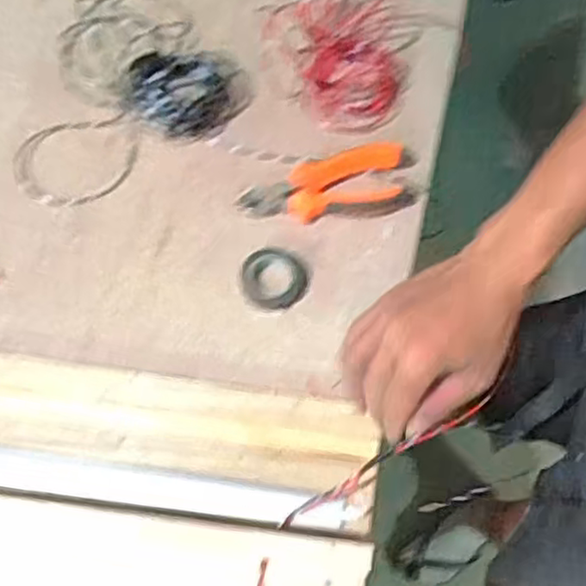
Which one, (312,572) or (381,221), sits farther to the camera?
(381,221)

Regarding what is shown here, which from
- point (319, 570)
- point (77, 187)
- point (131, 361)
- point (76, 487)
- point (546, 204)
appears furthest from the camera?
point (77, 187)

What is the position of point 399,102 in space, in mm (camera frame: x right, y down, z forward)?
(104, -181, 663)

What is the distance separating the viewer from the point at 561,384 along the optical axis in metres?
0.551

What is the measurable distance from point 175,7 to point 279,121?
0.167 metres

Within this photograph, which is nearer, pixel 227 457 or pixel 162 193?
pixel 227 457

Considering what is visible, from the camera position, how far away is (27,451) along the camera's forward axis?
532 millimetres

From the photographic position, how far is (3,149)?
25.68 inches

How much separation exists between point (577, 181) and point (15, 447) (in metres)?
0.455

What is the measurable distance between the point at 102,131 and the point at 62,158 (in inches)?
1.82

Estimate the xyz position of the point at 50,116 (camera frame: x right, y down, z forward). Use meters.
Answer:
(-0.227, -0.163, 0.667)

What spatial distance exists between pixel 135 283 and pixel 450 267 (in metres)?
0.293

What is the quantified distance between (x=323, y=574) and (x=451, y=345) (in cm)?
19.7

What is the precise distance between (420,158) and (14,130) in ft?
1.245

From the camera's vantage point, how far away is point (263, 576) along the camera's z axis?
46.3 centimetres

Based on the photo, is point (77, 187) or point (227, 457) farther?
point (77, 187)

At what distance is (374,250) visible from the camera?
0.614m

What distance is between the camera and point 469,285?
417mm

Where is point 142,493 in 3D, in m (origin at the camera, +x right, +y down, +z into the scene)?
(-0.118, 0.157, 0.514)

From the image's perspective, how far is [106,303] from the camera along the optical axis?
1.956ft

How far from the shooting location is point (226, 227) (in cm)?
61.2

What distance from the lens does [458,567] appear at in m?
1.296

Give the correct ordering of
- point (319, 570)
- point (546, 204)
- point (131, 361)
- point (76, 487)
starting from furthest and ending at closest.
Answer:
point (131, 361)
point (76, 487)
point (319, 570)
point (546, 204)
